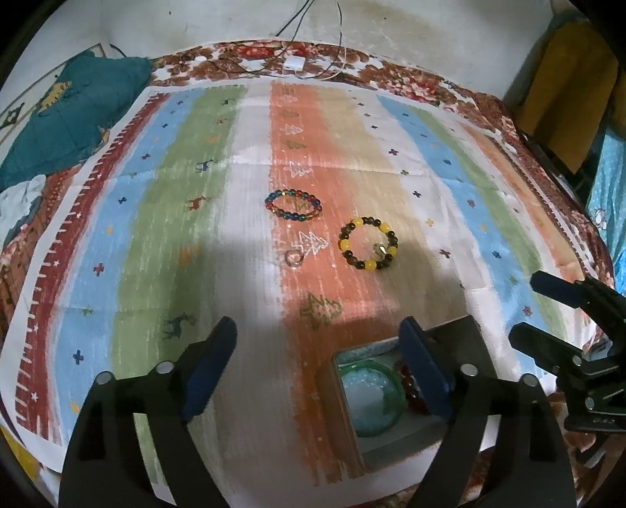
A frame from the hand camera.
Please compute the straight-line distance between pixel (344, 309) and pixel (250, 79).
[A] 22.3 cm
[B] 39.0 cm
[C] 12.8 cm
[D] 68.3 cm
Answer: [D] 68.3 cm
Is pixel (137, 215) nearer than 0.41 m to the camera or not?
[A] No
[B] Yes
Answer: [B] Yes
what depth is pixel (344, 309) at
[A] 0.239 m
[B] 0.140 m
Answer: [A] 0.239 m
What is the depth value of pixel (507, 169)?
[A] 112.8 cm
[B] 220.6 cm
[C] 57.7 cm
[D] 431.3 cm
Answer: [C] 57.7 cm
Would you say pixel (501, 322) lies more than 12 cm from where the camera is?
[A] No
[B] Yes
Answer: [B] Yes
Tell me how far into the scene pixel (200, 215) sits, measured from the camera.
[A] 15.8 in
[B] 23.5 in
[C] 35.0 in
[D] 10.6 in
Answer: [D] 10.6 in
